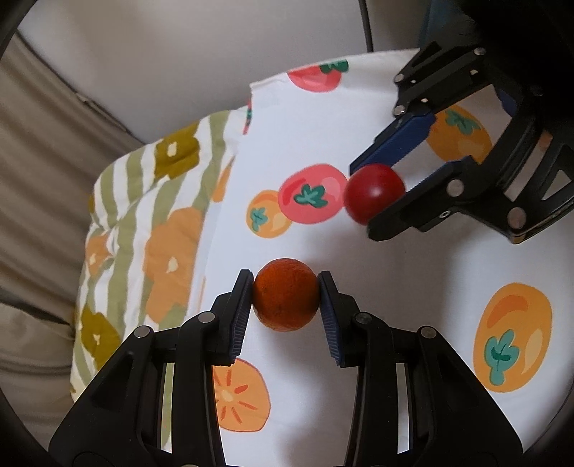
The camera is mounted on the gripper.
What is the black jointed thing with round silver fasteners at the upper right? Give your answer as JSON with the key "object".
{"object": "robot gripper"}
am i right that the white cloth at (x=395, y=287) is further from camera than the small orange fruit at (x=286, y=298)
yes
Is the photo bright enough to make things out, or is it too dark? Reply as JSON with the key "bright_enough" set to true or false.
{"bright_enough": true}
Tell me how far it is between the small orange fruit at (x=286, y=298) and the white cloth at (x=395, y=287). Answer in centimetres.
Straight line: 8.5 cm.
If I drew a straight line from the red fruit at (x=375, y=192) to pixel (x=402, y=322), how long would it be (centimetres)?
Roughly 9.4 cm in a straight line.
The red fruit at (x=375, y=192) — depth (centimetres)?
I'd say 10.0 cm.
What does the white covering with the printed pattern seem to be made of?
Fabric, or something like it
